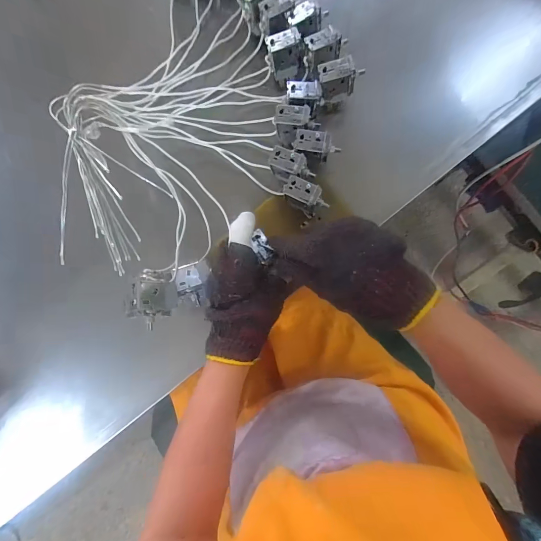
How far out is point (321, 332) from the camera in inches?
19.10

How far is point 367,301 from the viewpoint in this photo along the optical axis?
25.0 centimetres

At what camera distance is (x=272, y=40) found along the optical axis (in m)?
0.368

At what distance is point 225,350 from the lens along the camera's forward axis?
318mm

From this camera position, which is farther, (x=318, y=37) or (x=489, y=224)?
(x=489, y=224)

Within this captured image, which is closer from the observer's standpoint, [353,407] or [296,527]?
[296,527]

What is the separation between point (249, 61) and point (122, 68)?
0.410 metres

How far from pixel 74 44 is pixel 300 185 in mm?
593

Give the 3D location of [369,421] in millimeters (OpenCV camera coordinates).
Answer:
(117, 179, 370)

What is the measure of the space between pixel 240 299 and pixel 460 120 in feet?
1.540

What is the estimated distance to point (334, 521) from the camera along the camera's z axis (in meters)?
0.197

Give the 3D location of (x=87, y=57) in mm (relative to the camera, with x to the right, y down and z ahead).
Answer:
(-365, -425, 623)

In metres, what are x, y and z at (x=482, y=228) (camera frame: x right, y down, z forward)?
(0.815, -0.161, 1.204)

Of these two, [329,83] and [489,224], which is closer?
[329,83]

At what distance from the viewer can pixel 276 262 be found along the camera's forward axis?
1.095 feet

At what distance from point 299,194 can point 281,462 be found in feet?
0.940

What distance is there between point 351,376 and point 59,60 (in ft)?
2.527

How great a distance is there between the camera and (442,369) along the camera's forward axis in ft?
0.986

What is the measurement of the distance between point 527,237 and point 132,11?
2.909 ft

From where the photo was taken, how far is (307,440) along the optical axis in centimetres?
34.8

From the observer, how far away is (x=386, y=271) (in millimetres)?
248

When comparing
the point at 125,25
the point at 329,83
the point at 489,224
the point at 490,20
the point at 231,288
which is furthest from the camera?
the point at 489,224

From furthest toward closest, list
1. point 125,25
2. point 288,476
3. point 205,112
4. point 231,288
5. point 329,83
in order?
1. point 125,25
2. point 205,112
3. point 329,83
4. point 231,288
5. point 288,476
